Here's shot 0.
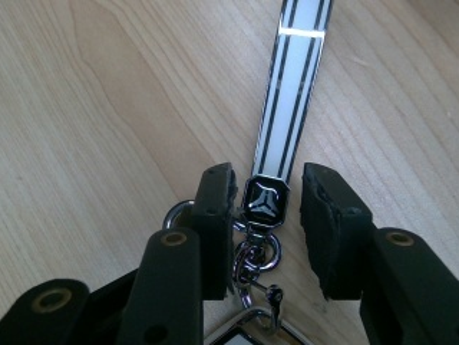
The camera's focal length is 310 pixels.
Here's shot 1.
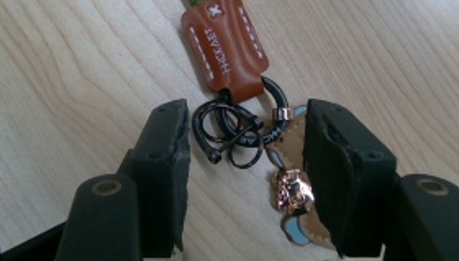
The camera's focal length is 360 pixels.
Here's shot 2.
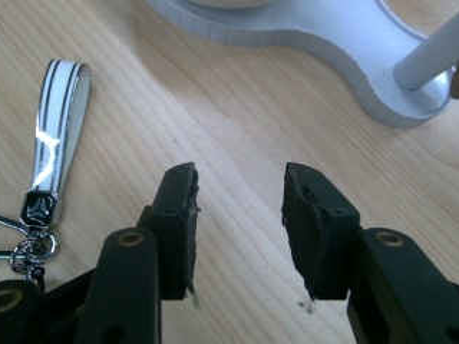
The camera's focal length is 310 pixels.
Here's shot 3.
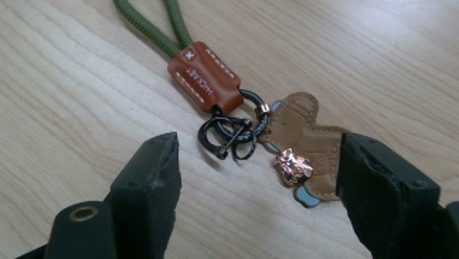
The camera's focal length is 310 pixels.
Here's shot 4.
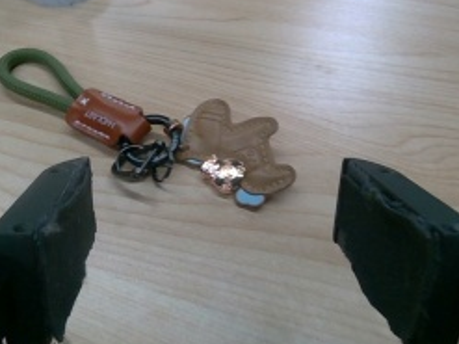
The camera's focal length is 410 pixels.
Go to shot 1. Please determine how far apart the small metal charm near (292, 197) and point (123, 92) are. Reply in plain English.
The distance separating the small metal charm near (292, 197) and point (123, 92) is roughly 7.7 cm.
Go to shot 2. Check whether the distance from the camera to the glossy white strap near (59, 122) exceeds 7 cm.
Yes
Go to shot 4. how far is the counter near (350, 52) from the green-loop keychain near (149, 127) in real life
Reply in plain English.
The green-loop keychain near (149, 127) and the counter near (350, 52) are 12.9 cm apart.
